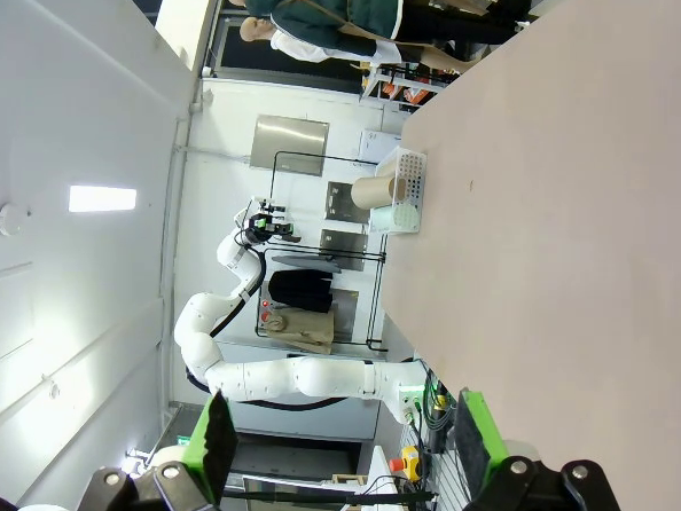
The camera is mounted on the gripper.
- depth to the spot at pixel (280, 472): 4.74 m
- depth order the spot at pixel (87, 347) vs the spot at pixel (210, 42) - farther: The spot at pixel (210, 42)
- the spot at pixel (154, 207) distance to camera: 3.50 m
- farthest of the spot at pixel (419, 287) and the spot at pixel (525, 421): The spot at pixel (419, 287)
- dist the spot at pixel (87, 347) to the spot at pixel (280, 472): 3.26 m
- the spot at pixel (200, 33) camera depth: 3.54 m
